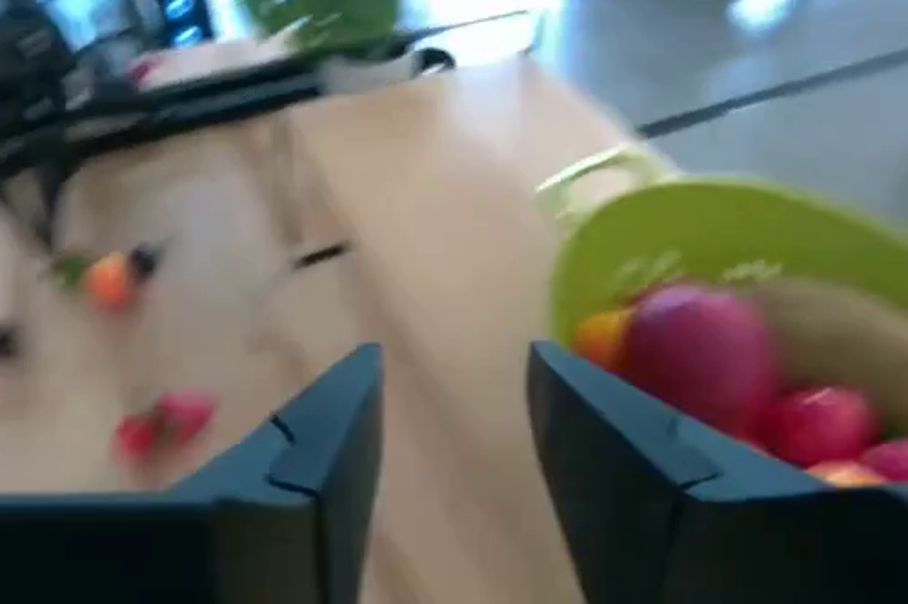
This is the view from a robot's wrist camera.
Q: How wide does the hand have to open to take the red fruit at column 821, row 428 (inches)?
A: 0.9 inches
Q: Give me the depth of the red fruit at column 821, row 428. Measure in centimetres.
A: 17.1 centimetres
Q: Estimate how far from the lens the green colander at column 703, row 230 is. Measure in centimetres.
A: 24.5 centimetres
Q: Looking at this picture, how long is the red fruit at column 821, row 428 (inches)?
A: 1.3 inches
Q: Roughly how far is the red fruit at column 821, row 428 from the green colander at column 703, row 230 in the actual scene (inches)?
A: 3.8 inches
